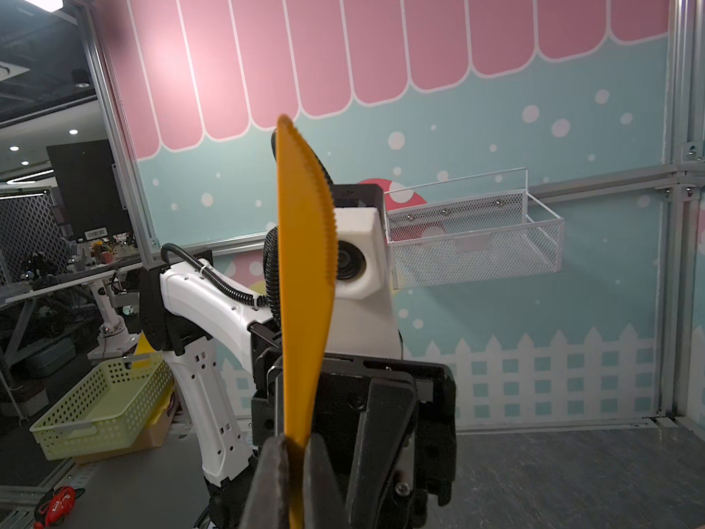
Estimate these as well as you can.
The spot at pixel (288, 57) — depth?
It's about 0.663 meters away.
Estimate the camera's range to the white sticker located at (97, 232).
Looks like 0.820 meters.
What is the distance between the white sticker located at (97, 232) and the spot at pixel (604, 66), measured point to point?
Straight line: 1.119 meters.
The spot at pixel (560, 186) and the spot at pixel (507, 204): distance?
Straight line: 0.093 meters.
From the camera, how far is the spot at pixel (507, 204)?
Close to 0.689 meters.
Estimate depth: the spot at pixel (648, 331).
About 0.771 meters.
